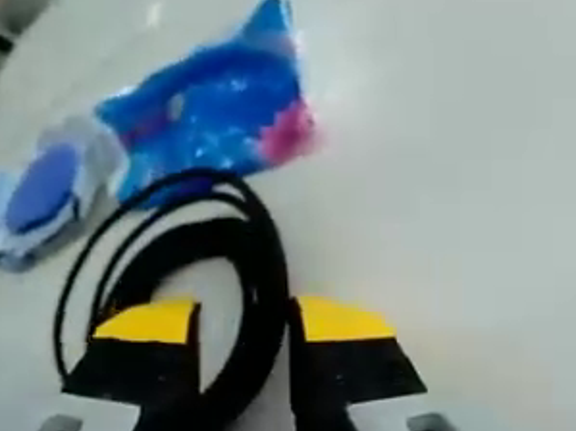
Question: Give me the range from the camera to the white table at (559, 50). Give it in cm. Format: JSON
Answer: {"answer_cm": 12.0}

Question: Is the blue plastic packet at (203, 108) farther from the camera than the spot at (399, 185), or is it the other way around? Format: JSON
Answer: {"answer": "blue plastic packet at (203, 108)"}

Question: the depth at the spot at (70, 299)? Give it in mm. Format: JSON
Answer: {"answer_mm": 222}

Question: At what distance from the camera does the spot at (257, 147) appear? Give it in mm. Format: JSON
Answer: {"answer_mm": 181}

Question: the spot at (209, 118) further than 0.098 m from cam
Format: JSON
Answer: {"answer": true}

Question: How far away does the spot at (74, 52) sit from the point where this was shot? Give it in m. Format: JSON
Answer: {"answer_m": 0.453}

